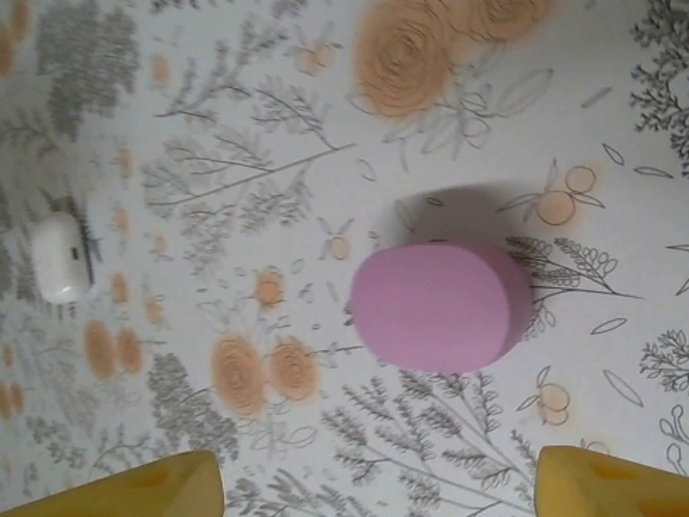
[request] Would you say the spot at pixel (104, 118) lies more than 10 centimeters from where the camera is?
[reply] Yep
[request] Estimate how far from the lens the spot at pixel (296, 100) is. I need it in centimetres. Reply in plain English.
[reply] I'd say 23.0 centimeters.
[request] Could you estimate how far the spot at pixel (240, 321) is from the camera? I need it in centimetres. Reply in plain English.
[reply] Approximately 27.1 centimeters.
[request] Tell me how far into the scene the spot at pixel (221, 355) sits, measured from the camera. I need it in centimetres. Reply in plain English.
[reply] Its depth is about 28.4 centimeters.
